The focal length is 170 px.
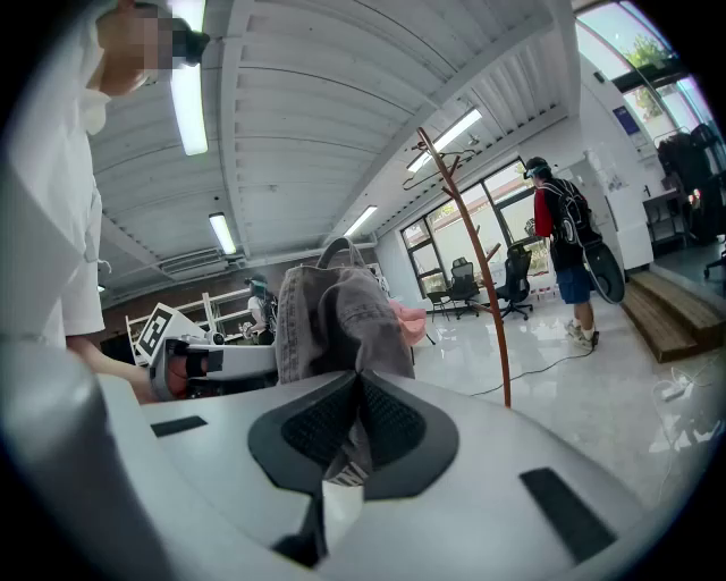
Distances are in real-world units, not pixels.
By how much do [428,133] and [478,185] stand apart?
78.09 inches

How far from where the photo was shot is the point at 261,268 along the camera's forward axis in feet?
13.187

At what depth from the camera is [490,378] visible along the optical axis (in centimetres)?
129.3

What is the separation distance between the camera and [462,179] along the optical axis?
302.2 cm

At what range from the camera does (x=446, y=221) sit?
154.90 inches

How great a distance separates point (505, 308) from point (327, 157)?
12.486 feet

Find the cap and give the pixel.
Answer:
[337, 320]

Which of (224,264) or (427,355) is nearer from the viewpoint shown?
(427,355)

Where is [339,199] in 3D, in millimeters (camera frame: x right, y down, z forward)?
(-462, -1758, 3129)

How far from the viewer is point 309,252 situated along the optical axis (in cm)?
444.2

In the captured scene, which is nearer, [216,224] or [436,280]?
[216,224]

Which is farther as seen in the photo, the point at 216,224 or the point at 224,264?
the point at 224,264

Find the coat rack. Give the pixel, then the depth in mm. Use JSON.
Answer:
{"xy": [481, 257], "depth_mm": 624}

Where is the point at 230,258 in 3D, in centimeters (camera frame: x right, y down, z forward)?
(-297.6, -68.7, 327.5)

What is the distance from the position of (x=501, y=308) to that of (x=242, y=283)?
18.689 feet

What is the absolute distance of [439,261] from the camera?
4.314 metres

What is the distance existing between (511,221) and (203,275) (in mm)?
6970

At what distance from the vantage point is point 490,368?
143.3 cm

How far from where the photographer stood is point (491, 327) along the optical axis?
227.6 cm
